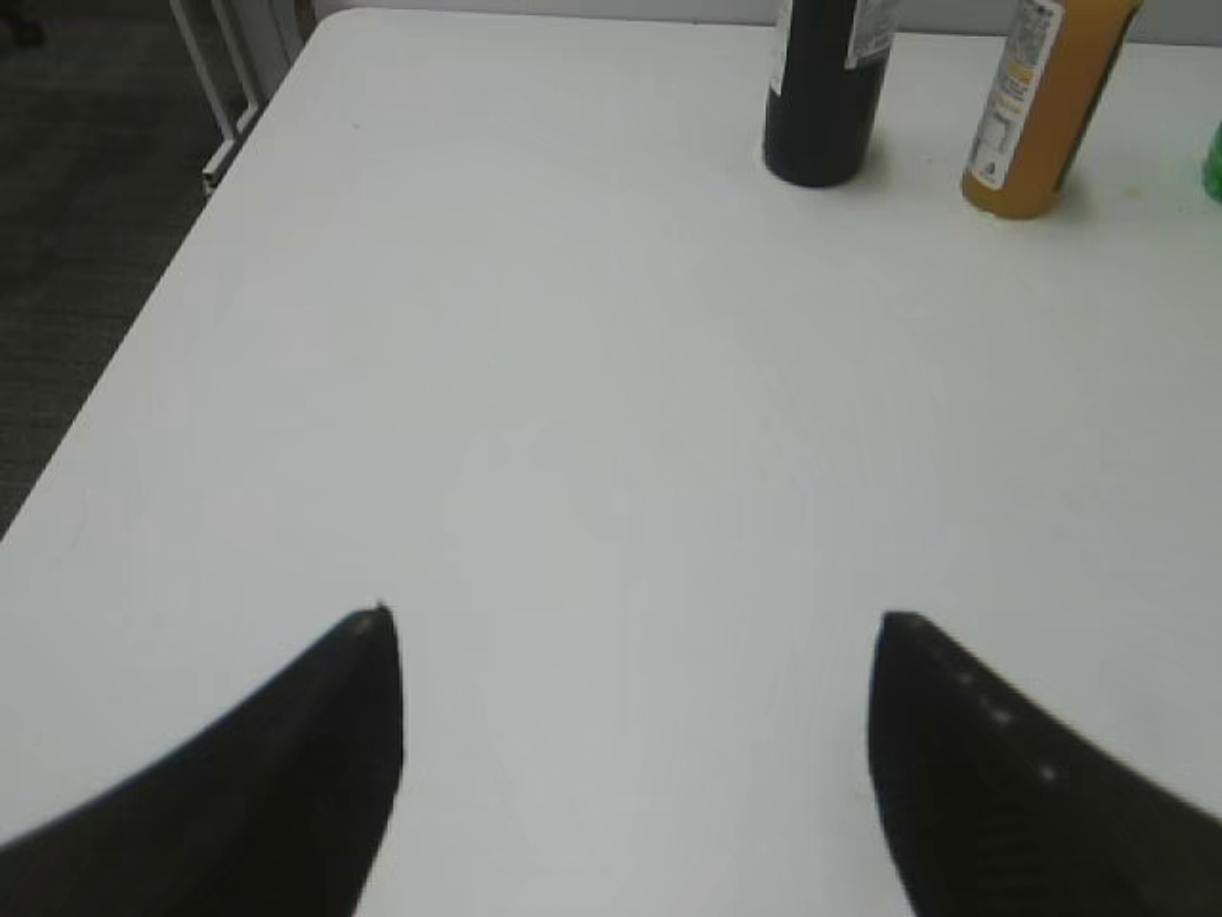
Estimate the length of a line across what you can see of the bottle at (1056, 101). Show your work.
Physical size ≈ 4.9 cm
Opposite edges: (997, 76), (1089, 116)
Apparent size = sqrt((1089 - 997)^2 + (116 - 76)^2) = 100 px
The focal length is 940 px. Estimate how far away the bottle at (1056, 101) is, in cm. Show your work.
Distance = focal length * physical size / apparent size = 940 * 4.9 / 100 = 46.1 cm
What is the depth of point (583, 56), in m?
0.623
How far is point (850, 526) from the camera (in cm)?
38.2
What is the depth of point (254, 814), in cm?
7.9
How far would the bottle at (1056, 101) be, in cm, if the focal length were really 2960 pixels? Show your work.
Distance = focal length * physical size / apparent size = 2960 * 4.9 / 100 = 145.0 cm
